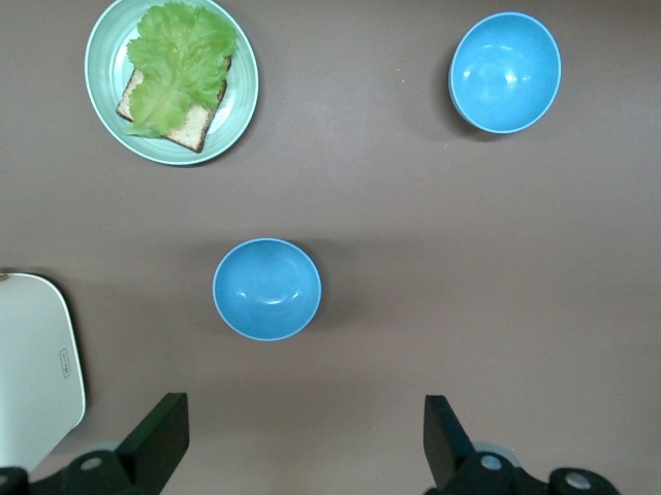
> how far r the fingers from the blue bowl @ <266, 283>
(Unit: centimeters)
The gap is 38.7 centimeters.
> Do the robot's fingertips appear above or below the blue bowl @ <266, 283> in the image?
In the image, the robot's fingertips are below the blue bowl @ <266, 283>.
